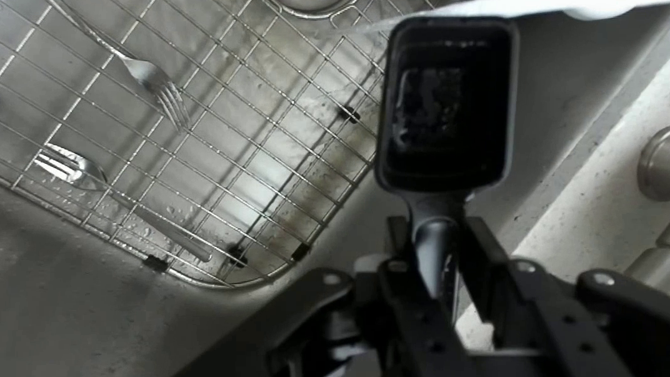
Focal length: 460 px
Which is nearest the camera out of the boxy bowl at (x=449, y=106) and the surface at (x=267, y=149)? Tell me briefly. the boxy bowl at (x=449, y=106)
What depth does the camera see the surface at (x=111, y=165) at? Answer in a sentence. It's 43.4 centimetres away.
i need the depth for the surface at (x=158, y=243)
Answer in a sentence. I'd estimate 46.3 centimetres.
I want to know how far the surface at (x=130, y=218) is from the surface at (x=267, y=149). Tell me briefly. Approximately 14.8 centimetres.
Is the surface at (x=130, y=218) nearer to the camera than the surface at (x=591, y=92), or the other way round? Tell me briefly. the surface at (x=591, y=92)
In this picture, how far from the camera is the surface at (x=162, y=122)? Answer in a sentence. I'd say 43.5 centimetres.
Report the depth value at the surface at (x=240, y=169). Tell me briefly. Depth: 46.7 centimetres.
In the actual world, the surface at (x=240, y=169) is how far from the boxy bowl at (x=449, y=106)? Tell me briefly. Looks like 35.0 centimetres.
